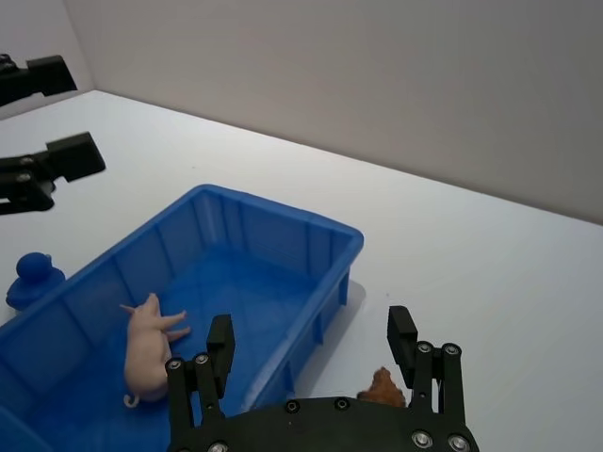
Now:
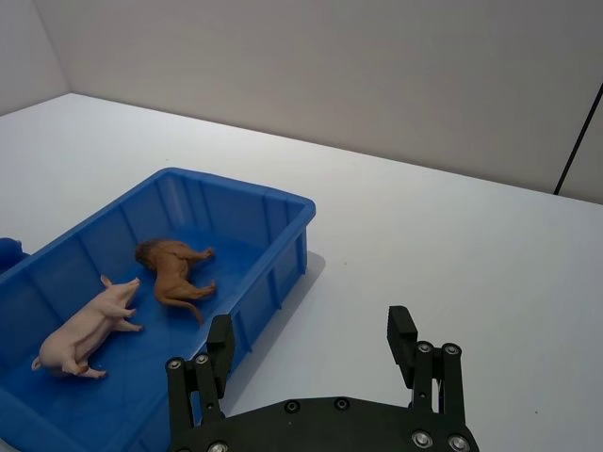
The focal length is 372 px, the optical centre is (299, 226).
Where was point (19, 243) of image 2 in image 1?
[49, 258]
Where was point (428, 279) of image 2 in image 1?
[476, 317]
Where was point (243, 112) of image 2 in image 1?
[273, 120]
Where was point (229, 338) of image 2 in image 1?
on the gripper
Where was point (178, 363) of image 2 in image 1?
on the gripper
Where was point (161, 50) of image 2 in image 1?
[191, 53]
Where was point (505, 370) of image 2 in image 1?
[569, 429]
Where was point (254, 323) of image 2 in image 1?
[299, 362]
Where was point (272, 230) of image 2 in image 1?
[313, 256]
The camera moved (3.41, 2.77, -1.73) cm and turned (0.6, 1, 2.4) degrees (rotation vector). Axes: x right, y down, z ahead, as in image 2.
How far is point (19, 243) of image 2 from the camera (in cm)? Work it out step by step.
In image 1: (49, 258)
Lens distortion: small
Corrected for the turn = (49, 258) rotated by (-0.6, -1, -2.4) degrees = (41, 273)
Disparity in y = 273 - 243 = 30 px
Pixels from centre = 273 - 226 = 47 px
Depth = (focal length * move down - pixels from centre * move ahead) / disparity = (372 * 2.77 - 47 * (-1.73)) / 30 = (1030.44 - (-81.31)) / 30 = 1111.75 / 30 = 37.1 cm
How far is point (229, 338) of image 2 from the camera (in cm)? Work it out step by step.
In image 1: it moves with the camera, so can't triangulate
Estimated depth ≈ 16.4 cm
